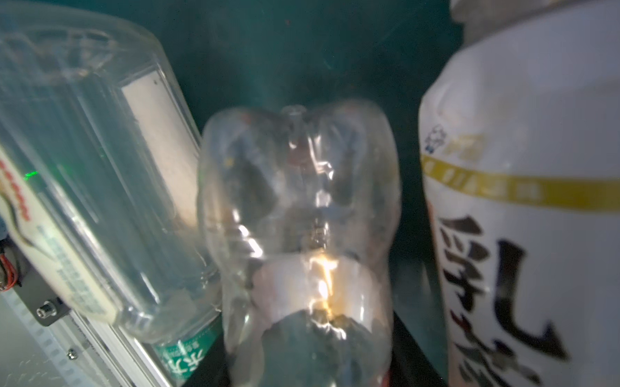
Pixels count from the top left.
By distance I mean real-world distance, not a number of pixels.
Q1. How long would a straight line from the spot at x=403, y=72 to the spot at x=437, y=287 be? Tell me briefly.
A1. roughly 88 mm

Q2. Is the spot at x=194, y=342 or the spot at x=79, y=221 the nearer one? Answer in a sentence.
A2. The closer one is the spot at x=79, y=221.

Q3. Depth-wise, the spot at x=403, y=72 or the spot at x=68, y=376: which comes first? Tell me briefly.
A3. The spot at x=403, y=72, by the look of it.

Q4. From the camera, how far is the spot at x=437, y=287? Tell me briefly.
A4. About 108 mm from the camera.

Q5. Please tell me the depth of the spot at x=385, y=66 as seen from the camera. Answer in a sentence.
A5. I'd say 86 mm.

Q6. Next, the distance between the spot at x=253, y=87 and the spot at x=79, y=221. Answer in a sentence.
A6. It comes to 75 mm.

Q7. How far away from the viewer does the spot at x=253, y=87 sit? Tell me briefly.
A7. Looks like 102 mm.

